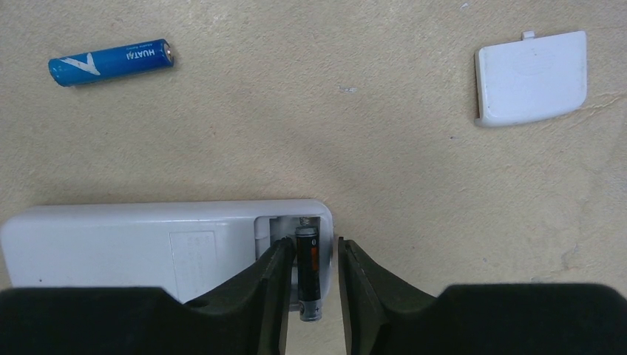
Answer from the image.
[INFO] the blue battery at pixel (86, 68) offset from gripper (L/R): Left by 84 mm.
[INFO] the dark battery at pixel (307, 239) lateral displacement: Left by 3 mm.
